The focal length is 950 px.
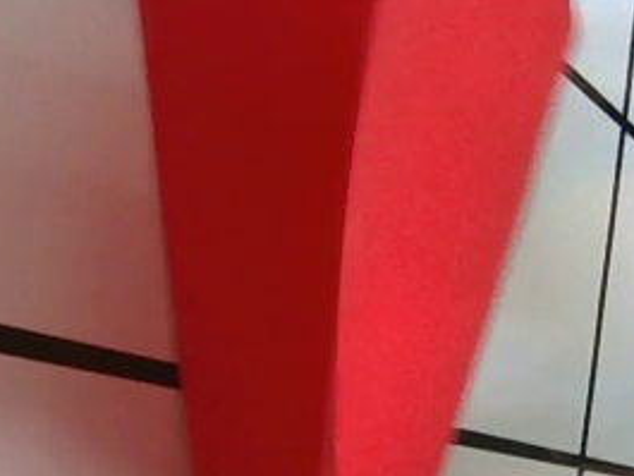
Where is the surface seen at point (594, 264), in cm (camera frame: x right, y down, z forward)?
(7.8, 0.8, 26.9)

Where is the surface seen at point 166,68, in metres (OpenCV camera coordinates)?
(-0.023, -0.026, 0.150)

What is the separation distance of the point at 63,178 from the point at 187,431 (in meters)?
0.04

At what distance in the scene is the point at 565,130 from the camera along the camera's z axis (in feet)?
0.84

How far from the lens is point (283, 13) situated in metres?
0.17

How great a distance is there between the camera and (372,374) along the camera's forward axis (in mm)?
121

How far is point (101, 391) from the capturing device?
139mm

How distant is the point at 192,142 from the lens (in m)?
0.15

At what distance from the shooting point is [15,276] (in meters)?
0.13

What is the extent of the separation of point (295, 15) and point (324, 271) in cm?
4.4

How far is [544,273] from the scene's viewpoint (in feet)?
0.81

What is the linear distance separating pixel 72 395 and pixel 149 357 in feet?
0.05

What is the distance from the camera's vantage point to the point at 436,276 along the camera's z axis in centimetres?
12.5

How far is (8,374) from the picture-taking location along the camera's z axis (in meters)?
0.13

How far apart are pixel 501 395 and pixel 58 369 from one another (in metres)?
0.13

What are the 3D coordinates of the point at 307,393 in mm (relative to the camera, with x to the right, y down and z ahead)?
(-2, 27, 162)
